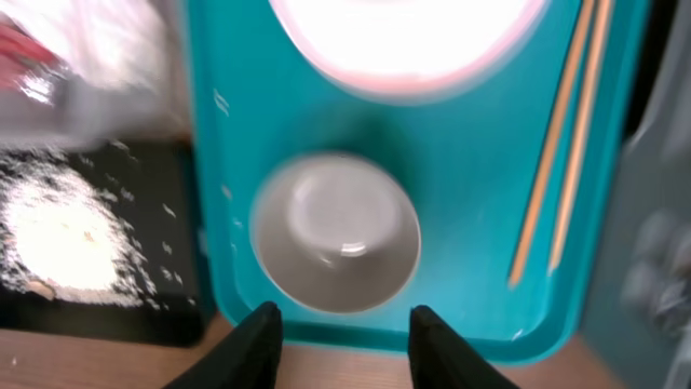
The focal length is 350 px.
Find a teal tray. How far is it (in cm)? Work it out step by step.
Pixel: (457, 146)
Edge pixels: (201, 181), (609, 181)
Span in the image = 609 − 201 = 408 px
Actual span ≈ 30.1 cm
Depth = focal length × actual span / span in the image = 350 × 30.1 / 408 = 25.8 cm
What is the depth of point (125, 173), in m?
0.31
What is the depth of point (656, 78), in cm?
20.2
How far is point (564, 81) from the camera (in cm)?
23.4
